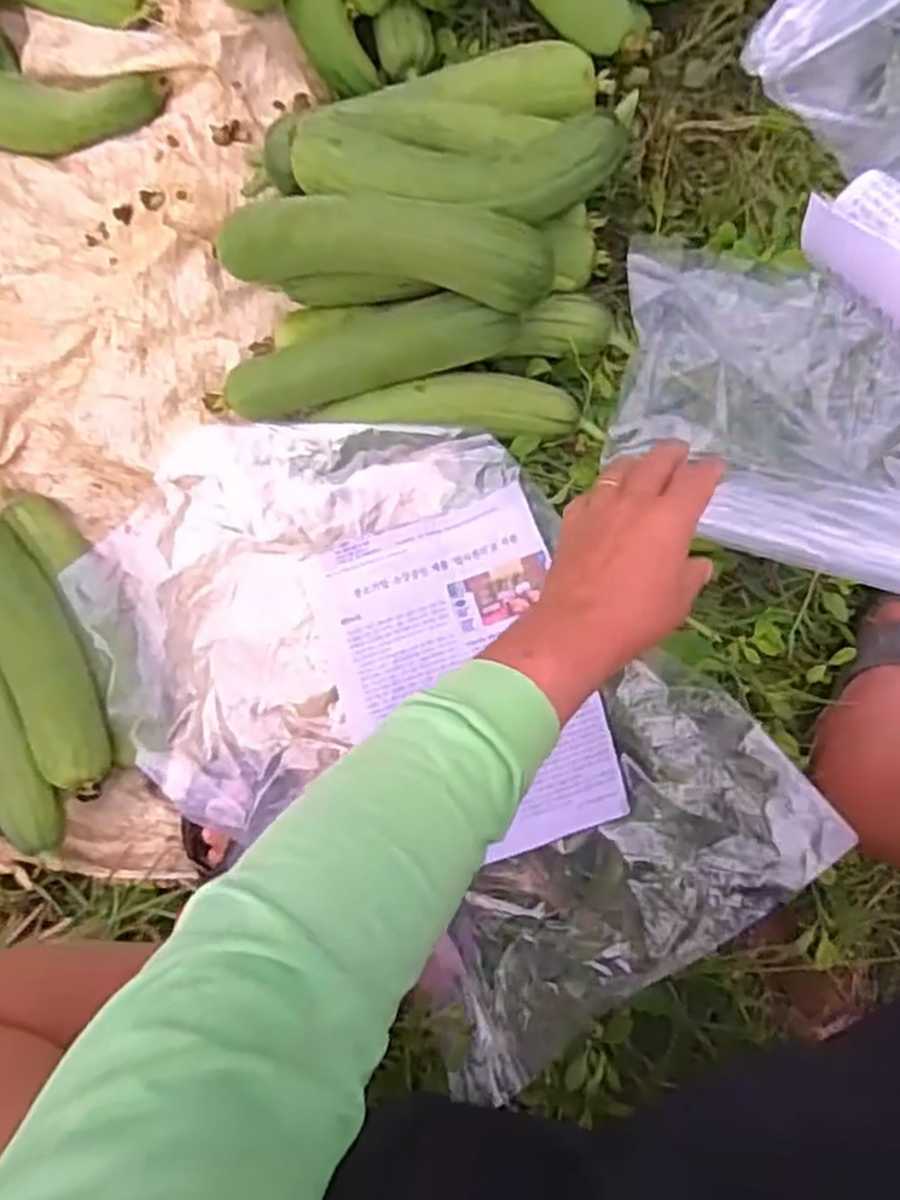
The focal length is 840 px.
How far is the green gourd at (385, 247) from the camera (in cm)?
59.1
